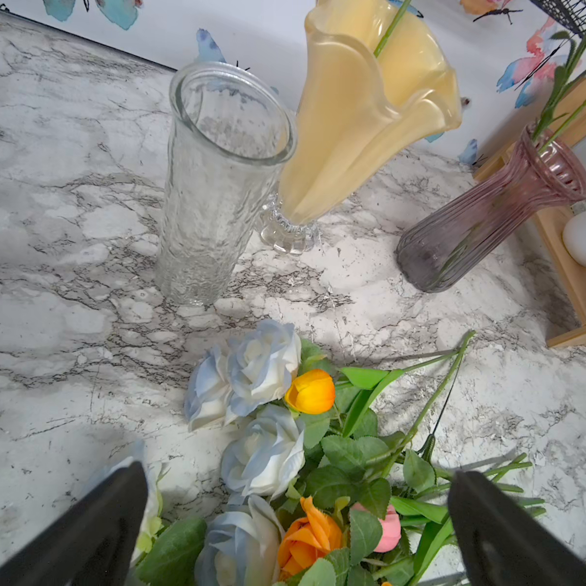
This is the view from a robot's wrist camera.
Which direction, right or left in the image, do you nudge the purple vase at pixel column 541, row 179 to move it farther from the pink bud?
=> right
If the robot grabbed the yellow vase at pixel column 375, row 102 when it meant to grab the purple vase at pixel column 541, row 179, did it err to the left or right?
=> left
If the true camera distance of the purple vase at pixel column 541, row 179 were mistakenly recorded as the distance of the yellow vase at pixel column 375, row 102, would the recorded value for the yellow vase at pixel column 375, row 102 be too low or too high?
=> too high
If both were identical tools, which would look larger to this wrist camera, the yellow vase at pixel column 375, row 102 or the purple vase at pixel column 541, row 179?
=> the yellow vase
